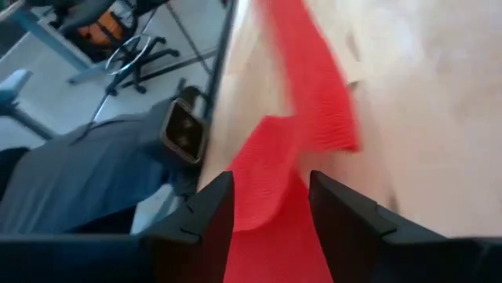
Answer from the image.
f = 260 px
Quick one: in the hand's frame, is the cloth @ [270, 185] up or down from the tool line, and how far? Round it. Down by 0.03 metres.
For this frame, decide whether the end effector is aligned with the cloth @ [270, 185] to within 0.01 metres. Nope.
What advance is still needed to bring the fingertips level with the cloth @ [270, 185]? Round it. Approx. 0.05 metres.
